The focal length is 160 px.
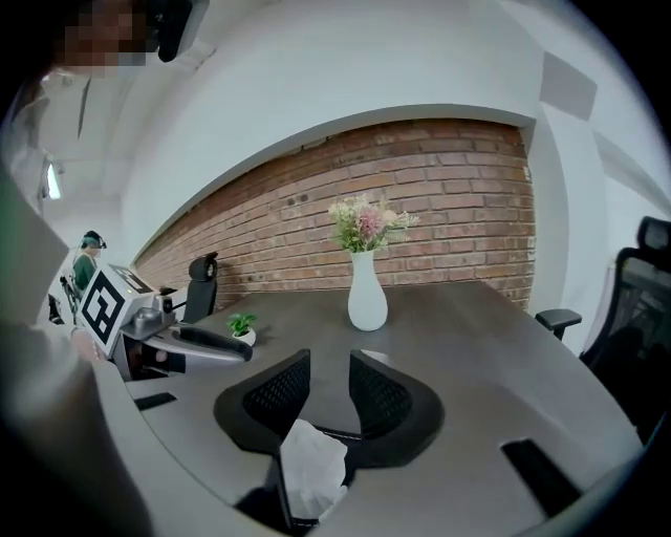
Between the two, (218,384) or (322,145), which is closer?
(218,384)

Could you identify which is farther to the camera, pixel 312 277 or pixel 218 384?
pixel 312 277

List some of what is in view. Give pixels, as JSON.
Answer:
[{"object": "tissue", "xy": [311, 466]}]

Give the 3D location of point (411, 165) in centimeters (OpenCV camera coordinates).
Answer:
(31.5, -43.0, 51.8)

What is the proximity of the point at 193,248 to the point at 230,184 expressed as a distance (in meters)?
0.667

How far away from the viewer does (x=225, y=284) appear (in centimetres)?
99.7

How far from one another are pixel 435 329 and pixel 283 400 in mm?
396

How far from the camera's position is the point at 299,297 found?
2.360 feet

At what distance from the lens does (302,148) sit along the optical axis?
2.017 ft

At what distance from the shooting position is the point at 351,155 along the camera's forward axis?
572mm

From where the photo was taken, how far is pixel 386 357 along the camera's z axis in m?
0.295

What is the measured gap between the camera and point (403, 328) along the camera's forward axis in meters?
0.373

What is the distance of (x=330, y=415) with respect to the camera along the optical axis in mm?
193

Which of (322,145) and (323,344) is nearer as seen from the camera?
(323,344)

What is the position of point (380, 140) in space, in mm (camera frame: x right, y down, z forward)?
(196, -548, 521)

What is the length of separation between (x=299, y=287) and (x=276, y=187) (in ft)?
1.725

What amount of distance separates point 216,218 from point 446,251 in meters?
1.295

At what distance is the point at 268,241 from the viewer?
2.615ft
